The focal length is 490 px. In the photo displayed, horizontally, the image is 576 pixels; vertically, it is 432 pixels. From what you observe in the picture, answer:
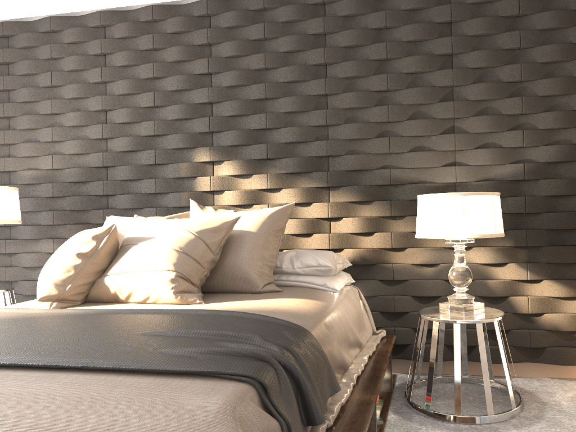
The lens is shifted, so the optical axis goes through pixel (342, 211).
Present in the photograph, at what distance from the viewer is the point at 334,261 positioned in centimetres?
284

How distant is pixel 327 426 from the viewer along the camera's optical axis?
1655 millimetres

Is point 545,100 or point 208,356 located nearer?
point 208,356

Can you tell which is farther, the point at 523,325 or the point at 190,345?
the point at 523,325

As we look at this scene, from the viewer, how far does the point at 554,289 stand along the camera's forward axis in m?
2.91

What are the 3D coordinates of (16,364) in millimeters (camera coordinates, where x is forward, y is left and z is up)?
(1348, 890, -417)

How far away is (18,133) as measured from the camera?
11.8 feet

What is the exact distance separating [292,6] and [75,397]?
8.90 feet

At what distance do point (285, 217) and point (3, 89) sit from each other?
2518 mm

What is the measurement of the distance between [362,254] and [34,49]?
2822mm

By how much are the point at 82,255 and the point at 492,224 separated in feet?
6.43

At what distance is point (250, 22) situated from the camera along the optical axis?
3.29m

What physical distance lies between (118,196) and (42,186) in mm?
616

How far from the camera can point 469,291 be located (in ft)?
9.93

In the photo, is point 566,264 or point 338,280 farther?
point 566,264

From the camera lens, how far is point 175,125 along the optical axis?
3388 mm

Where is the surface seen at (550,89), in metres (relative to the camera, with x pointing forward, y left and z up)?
(2.93, -1.23, 0.72)

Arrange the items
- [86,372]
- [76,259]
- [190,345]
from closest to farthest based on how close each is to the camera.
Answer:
[86,372] < [190,345] < [76,259]

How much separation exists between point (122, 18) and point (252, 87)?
1.11 metres

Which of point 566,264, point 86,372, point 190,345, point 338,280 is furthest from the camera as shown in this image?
point 566,264

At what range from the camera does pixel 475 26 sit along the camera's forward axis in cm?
302

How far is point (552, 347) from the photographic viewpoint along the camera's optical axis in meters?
2.93

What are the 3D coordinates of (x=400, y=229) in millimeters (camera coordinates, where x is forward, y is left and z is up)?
(3110, -363, -114)
